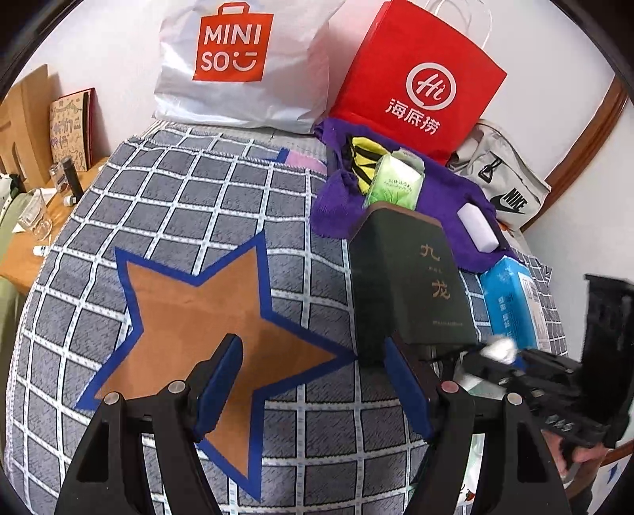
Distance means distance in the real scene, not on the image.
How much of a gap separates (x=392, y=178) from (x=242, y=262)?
0.586 feet

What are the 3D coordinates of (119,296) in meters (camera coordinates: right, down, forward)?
(-0.138, 0.015, 0.133)

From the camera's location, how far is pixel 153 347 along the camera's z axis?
0.129 m

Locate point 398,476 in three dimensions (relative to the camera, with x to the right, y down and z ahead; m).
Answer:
(0.066, 0.154, 0.130)

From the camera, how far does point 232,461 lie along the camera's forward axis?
0.111 meters

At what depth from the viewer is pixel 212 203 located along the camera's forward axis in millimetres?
204

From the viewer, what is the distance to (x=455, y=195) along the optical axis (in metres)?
0.379

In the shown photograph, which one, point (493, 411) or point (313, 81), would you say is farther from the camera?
point (313, 81)

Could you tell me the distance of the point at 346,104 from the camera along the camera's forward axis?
0.307 meters

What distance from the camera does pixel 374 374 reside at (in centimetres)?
17.2

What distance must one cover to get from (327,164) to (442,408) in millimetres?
272

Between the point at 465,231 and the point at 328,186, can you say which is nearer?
the point at 328,186

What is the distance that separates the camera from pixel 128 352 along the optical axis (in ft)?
0.394

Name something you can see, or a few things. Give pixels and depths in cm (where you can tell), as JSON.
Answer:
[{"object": "wooden side table", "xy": [22, 256]}, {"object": "red paper bag", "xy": [416, 83], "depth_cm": 25.4}, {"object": "purple towel", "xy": [447, 186], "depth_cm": 38.2}, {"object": "white MINISO bag", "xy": [237, 67]}, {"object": "grey Nike bag", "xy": [503, 178], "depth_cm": 36.0}, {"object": "green tissue pack", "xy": [394, 182], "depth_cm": 23.9}]

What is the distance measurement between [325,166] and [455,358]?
26.4cm

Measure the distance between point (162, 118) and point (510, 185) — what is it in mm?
649

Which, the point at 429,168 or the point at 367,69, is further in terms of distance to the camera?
the point at 429,168

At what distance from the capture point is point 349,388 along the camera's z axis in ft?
0.528
